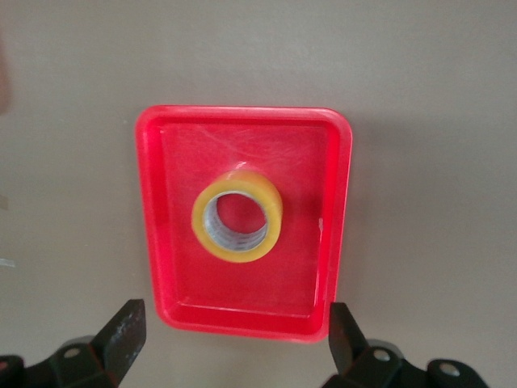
In this image, the depth of the tape seen at (230, 246) is roughly 41 cm.
The breadth of the tape seen at (230, 246) is about 12 cm.
